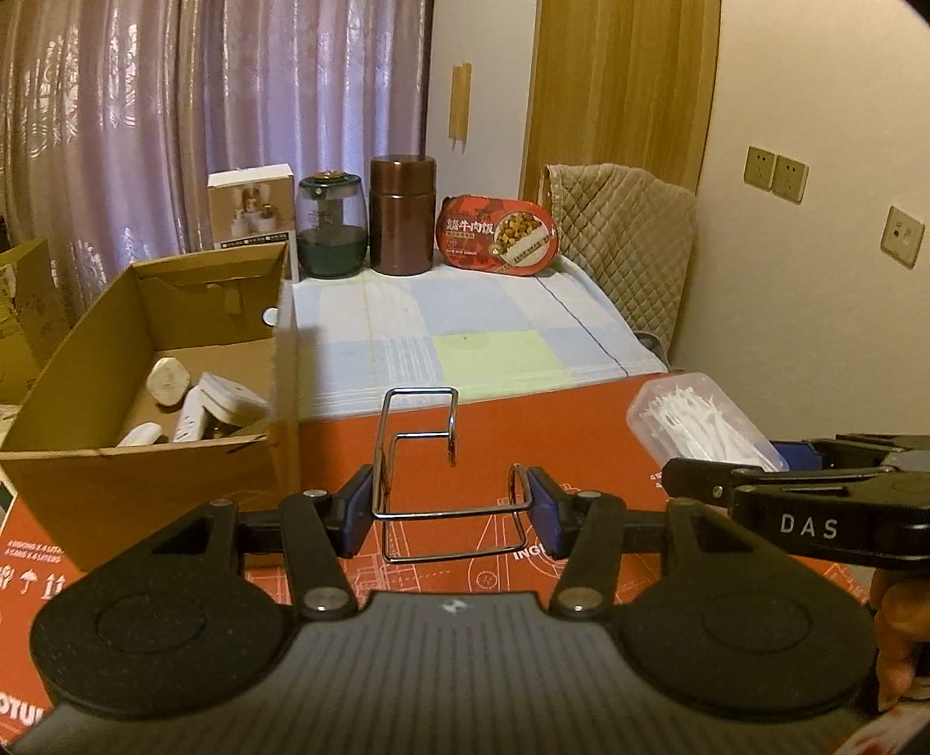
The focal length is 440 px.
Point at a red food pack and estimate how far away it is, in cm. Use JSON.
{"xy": [511, 237], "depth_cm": 72.3}
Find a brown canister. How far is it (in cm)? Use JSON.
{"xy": [401, 195], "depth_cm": 65.1}
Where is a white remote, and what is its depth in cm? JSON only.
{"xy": [169, 378], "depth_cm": 39.4}
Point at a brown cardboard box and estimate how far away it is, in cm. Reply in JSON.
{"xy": [98, 496], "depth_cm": 19.7}
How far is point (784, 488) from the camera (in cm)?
11.2
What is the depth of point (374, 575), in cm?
28.7
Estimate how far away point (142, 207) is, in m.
1.23
